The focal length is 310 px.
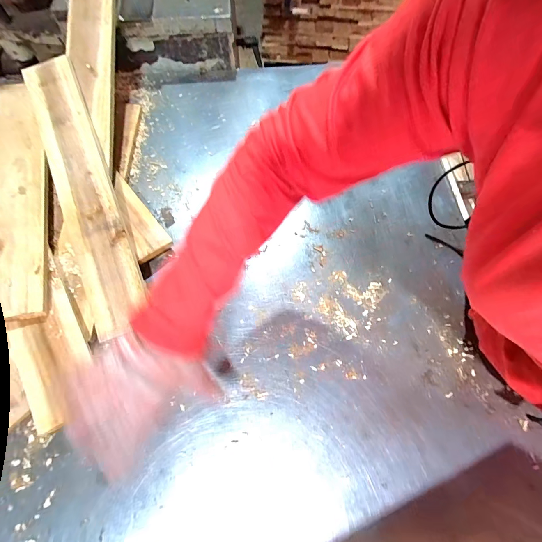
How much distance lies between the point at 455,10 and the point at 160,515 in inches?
20.45

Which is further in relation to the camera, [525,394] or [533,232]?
[525,394]

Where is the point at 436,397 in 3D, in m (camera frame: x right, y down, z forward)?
(0.226, 0.173, 0.424)

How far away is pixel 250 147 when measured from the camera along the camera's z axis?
282mm

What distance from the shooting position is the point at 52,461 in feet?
1.27

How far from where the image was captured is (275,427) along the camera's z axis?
40.9cm

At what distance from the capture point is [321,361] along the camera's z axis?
44.0cm

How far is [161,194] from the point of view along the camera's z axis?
0.56 meters

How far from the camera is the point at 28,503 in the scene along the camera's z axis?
36.6cm

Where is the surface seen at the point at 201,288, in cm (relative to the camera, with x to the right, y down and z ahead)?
(-6.5, 1.7, 29.1)

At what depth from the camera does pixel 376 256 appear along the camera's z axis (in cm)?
50.9

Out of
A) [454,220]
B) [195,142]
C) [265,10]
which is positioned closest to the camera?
[454,220]

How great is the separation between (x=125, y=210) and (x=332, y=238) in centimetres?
34.6

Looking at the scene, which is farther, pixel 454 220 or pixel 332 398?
pixel 454 220

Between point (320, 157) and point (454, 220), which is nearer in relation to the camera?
point (320, 157)

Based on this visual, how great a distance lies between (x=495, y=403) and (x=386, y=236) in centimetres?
28.4

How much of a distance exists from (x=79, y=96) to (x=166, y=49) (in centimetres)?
26.0

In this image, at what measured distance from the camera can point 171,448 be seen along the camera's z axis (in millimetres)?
392

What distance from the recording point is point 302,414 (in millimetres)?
414

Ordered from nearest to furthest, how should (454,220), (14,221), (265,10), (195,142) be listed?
(14,221)
(454,220)
(195,142)
(265,10)

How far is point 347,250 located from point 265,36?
149.3cm

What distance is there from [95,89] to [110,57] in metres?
0.08

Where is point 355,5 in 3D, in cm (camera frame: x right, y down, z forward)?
(37.3, -117.5, 137.1)
